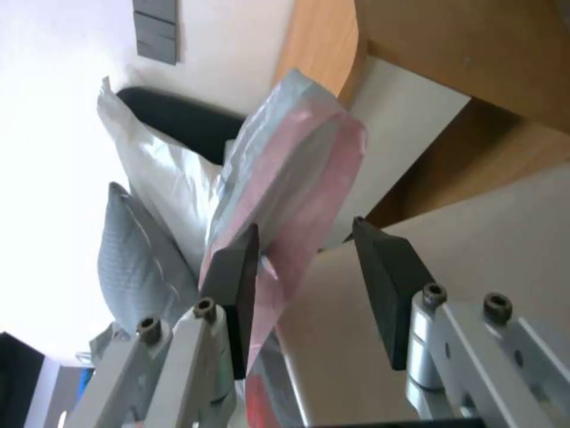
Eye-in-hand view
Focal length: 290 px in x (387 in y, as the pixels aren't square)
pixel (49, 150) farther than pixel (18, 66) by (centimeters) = 20
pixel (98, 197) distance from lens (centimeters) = 110
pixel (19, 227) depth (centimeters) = 126
